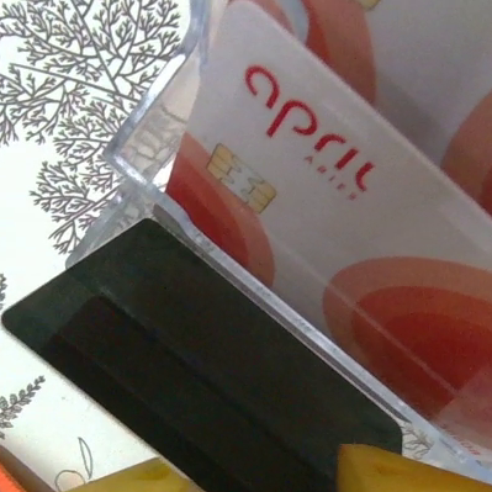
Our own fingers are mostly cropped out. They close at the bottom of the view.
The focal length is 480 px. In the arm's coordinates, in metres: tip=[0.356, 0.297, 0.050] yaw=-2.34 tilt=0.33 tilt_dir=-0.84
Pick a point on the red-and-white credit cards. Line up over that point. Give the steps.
Red-and-white credit cards: pixel (361, 199)
Spot straight below the gripper: (272, 469)
Gap right in the image ≈ 0.011 m
Gap up in the image ≈ 0.049 m
Image right, in the arm's axes = (cos(yaw), sin(yaw)) = (cos(-2.34), sin(-2.34)) = (-0.696, -0.718)
Image up, in the arm's axes = (-sin(yaw), cos(yaw)) = (0.718, -0.696)
Move = gap right × image right + gap up × image up = 0.011 × (-0.696, -0.718) + 0.049 × (0.718, -0.696) = (0.028, -0.042) m
Target = tip + move = (0.356, 0.297) + (0.028, -0.042) = (0.384, 0.255) m
Distance to move = √(0.028² + (-0.042)²) = 0.050 m
Lined up already (within 0.02 m)? 0.050 ≥ 0.02, so no
